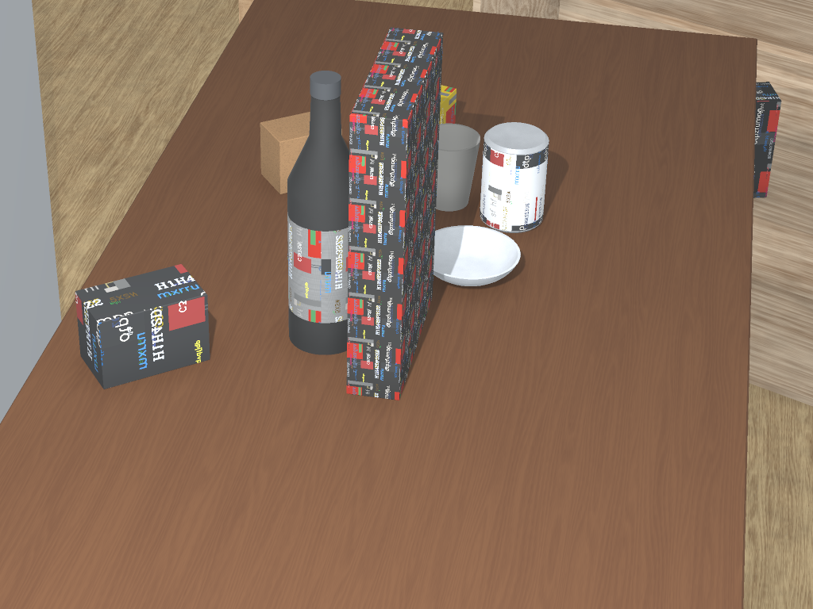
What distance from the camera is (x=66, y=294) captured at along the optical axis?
3467 millimetres

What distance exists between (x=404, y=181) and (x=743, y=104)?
2.800ft

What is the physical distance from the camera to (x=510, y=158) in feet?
6.737

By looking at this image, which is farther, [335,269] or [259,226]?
[259,226]

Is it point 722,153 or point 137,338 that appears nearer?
point 137,338

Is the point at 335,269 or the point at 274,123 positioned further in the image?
the point at 274,123

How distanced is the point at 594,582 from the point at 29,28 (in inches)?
59.77

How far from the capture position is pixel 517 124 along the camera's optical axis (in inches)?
82.70

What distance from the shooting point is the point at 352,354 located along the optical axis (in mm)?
1811

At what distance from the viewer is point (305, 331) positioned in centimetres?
188.5

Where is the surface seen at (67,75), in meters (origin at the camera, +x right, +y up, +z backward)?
(-0.791, 0.533, -4.244)

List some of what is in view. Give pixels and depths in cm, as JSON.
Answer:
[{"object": "cup", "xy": [456, 166], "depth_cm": 210.7}, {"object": "box", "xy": [392, 210], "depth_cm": 171.2}]

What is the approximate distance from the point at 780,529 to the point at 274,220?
1211 mm

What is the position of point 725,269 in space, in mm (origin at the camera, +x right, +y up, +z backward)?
(360, 40, -2058)

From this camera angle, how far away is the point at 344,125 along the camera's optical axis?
7.622ft

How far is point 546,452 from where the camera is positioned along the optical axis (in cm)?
176.7

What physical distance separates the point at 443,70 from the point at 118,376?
0.814 metres

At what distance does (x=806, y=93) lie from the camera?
3.302 metres
